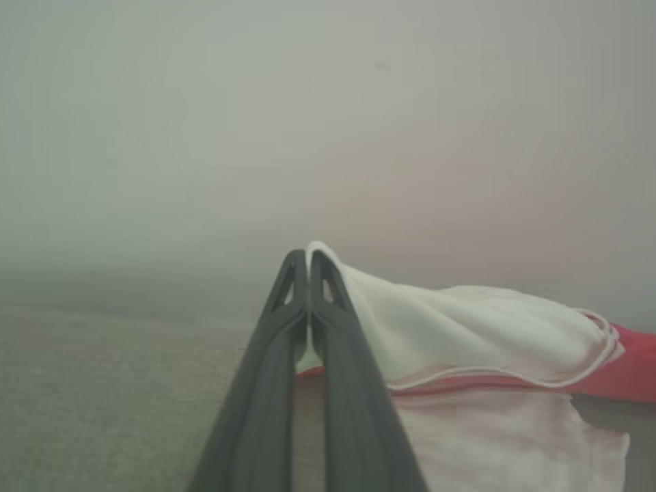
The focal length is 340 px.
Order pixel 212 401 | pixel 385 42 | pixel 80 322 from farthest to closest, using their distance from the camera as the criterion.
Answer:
pixel 385 42 → pixel 80 322 → pixel 212 401

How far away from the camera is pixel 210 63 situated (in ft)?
0.846

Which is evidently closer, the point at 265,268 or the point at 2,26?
the point at 2,26

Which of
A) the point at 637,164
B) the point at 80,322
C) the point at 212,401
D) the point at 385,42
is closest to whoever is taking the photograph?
the point at 212,401

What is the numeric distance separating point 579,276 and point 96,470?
46.6cm

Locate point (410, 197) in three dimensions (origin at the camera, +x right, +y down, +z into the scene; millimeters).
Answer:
(80, -48, 327)

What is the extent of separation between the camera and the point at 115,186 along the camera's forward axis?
32.6 cm

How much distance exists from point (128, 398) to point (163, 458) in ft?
0.135

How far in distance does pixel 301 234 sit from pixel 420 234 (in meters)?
0.125

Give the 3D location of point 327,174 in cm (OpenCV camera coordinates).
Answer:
(0.0, -6.7, 31.3)

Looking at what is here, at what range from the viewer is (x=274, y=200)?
33.1 cm

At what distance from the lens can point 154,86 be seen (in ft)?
0.882

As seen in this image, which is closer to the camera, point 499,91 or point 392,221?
point 499,91

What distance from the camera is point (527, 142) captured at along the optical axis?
29.2cm

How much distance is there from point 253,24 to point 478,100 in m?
0.187

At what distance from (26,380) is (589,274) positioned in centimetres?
51.2

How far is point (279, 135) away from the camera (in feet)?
0.958

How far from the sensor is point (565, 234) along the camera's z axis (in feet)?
1.150

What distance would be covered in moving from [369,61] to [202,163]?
172 mm

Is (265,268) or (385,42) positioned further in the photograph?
(265,268)

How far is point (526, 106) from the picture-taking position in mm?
275

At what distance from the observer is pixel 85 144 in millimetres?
300

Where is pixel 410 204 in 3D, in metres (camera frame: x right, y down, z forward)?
(0.081, -0.041, 0.331)
